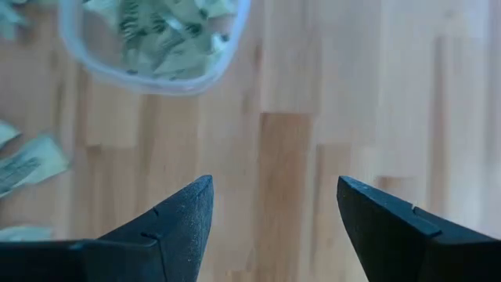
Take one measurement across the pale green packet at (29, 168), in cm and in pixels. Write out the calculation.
True size ≈ 2.5 cm
Endpoints: (21, 149), (36, 183)
Size in the image = √((36 - 21)² + (183 - 149)²) = 37 px
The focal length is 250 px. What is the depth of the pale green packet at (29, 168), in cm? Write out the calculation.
Distance = focal length × true size / size in the image = 250 × 2.5 / 37 = 16.9 cm
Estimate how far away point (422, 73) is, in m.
0.20
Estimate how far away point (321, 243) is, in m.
0.19
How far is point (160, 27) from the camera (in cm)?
16.5
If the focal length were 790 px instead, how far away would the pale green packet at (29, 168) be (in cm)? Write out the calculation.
Distance = focal length × true size / size in the image = 790 × 2.5 / 37 = 53.4 cm
